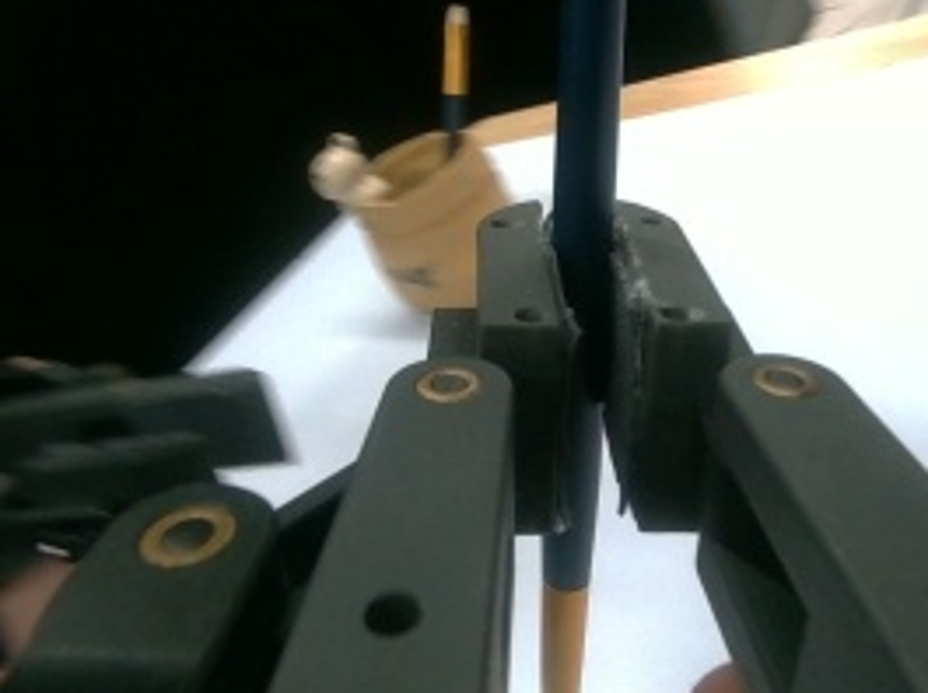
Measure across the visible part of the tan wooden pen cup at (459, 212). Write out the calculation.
True size ≈ 7.5 cm
Edge pixels: (375, 255), (506, 189)
Size in pixels = √((506 − 375)² + (255 − 189)²) = 147 px
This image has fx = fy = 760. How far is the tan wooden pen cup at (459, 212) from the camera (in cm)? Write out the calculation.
Depth = focal length × true size / size in pixels = 760 × 7.5 / 147 = 38.8 cm
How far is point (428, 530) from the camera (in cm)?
5.5
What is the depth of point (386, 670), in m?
0.044
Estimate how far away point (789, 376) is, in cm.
7.5
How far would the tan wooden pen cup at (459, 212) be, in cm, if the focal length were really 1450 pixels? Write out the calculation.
Depth = focal length × true size / size in pixels = 1450 × 7.5 / 147 = 74.0 cm
